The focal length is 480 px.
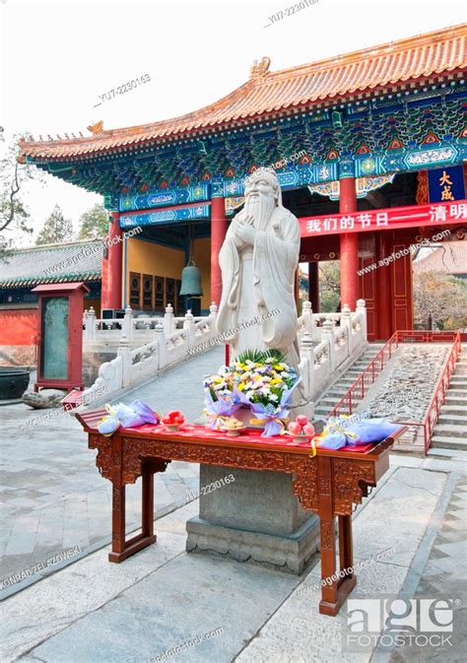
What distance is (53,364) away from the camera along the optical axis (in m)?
11.1

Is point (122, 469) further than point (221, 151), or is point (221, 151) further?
point (221, 151)

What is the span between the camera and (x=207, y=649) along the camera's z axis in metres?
2.39

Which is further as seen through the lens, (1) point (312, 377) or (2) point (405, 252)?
(2) point (405, 252)

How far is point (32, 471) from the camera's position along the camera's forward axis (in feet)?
19.2

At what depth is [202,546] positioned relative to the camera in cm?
354

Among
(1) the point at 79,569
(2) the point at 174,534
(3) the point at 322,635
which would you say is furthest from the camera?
(2) the point at 174,534

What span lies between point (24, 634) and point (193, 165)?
45.5 ft

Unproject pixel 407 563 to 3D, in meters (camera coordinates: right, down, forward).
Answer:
(1.22, 1.62, 3.37)

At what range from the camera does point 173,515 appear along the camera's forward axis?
4.40 metres

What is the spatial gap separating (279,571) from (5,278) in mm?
20300

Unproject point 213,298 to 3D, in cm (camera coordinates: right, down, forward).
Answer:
(-59, -95, 1407)

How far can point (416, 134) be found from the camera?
1197 centimetres

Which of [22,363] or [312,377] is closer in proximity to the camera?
[312,377]

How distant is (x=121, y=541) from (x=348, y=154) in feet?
38.8

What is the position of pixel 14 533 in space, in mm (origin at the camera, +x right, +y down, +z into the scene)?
(-1787, 1647, 3924)

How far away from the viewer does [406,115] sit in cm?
1164

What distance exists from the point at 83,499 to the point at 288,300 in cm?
291

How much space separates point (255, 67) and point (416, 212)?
8.92 meters

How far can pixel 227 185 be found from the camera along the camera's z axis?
1441 centimetres

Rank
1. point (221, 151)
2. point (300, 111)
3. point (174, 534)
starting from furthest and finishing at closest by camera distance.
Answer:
point (221, 151) > point (300, 111) > point (174, 534)

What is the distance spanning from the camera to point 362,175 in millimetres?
12633

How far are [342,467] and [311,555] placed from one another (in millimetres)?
1091
